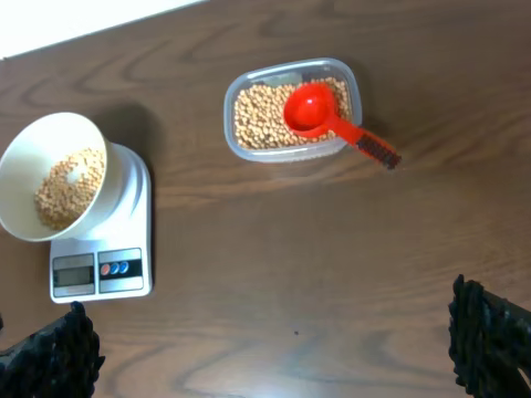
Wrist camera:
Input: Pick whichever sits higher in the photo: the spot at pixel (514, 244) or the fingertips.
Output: In the photo, the spot at pixel (514, 244) appears higher than the fingertips.
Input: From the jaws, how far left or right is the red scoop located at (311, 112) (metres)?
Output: Just about 0.059 metres right.
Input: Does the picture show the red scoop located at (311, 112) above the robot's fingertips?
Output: Yes.
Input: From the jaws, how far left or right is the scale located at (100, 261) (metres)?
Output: Just about 0.219 metres left.
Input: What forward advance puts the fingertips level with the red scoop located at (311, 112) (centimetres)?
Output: Around 36.1 centimetres to go.
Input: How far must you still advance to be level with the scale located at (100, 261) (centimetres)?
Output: 33.1 centimetres forward.
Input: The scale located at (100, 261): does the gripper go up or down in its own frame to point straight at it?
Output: It's down.
